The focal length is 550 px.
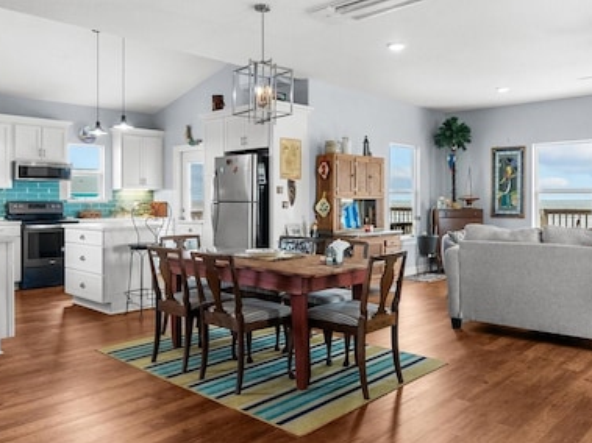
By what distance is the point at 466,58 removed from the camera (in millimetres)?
5616

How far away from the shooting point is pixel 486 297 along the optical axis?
465 centimetres

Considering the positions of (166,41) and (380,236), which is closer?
(166,41)

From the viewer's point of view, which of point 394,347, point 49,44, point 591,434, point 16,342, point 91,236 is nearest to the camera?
point 591,434

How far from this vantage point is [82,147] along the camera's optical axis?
8.37 meters

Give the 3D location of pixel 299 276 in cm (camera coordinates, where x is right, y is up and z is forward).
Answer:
(2, -32, 322)

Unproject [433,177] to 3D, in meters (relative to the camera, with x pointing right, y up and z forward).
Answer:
(2.27, 0.75, 9.03)

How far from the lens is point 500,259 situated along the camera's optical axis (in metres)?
4.49

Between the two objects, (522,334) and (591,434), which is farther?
(522,334)

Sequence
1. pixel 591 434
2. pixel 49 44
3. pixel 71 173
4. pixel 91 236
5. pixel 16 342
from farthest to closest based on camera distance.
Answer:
pixel 71 173, pixel 49 44, pixel 91 236, pixel 16 342, pixel 591 434

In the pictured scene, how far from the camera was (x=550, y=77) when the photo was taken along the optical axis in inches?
252

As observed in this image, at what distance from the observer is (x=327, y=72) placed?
20.7 feet

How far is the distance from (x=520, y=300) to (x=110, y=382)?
314 centimetres

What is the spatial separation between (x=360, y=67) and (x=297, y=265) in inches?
131

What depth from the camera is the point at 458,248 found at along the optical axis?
15.8 feet

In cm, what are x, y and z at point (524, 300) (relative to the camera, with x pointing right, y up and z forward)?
(183, -63, 441)

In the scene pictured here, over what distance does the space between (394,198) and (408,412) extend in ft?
18.3

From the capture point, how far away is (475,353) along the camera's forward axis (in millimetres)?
4136

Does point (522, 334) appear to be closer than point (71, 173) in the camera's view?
Yes

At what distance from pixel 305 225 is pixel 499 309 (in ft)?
9.12

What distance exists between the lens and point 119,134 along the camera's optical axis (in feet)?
27.5

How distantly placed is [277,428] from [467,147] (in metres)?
7.02

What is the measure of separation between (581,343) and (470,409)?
1854 millimetres
